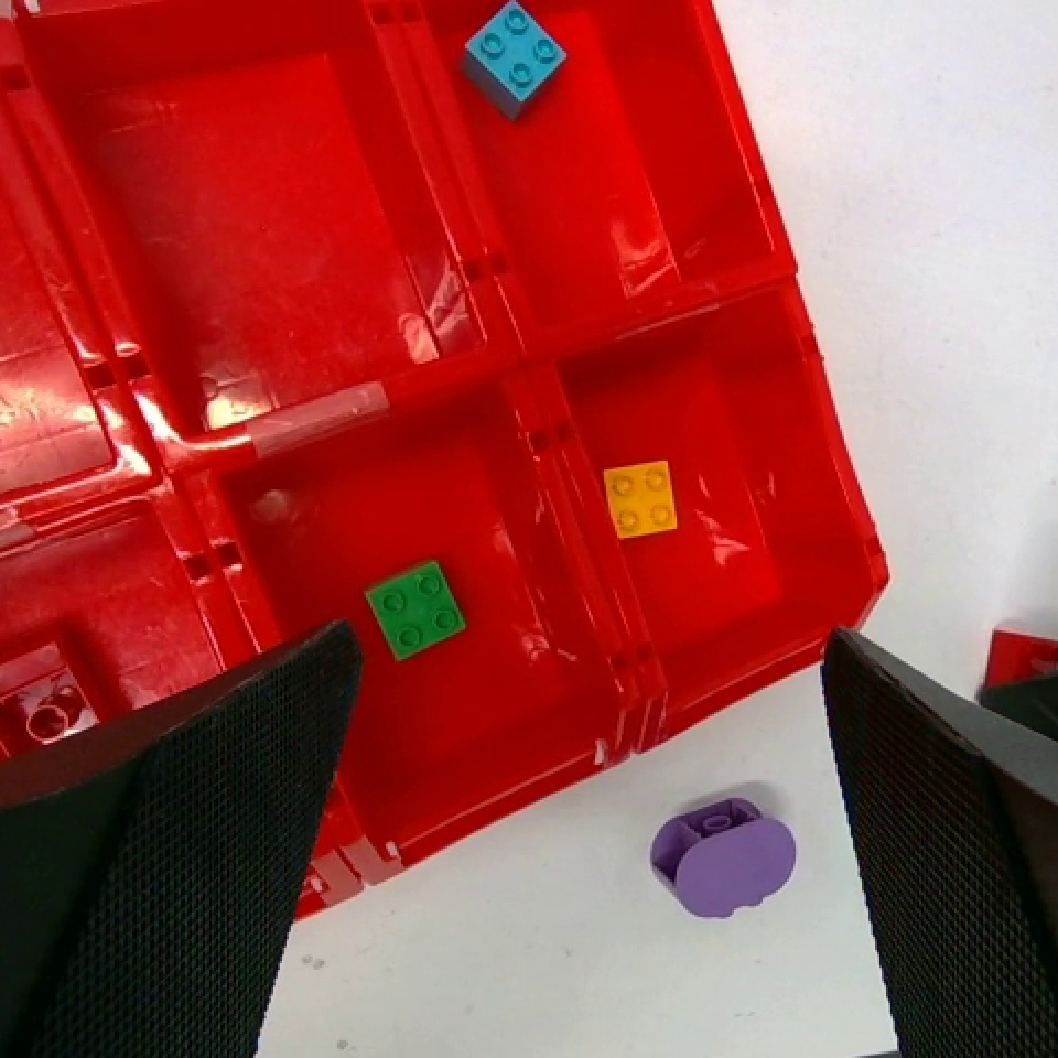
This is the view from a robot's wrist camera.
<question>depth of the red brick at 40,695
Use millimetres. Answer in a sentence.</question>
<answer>From the lens, the red brick at 40,695 is about 309 millimetres away.</answer>
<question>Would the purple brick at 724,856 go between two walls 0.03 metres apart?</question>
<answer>Nope.</answer>
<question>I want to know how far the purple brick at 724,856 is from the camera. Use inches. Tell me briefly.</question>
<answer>The depth of the purple brick at 724,856 is 15.6 inches.</answer>
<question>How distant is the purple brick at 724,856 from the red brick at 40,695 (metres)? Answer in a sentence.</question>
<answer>In the real scene, the red brick at 40,695 and the purple brick at 724,856 are separated by 0.286 metres, point to point.</answer>
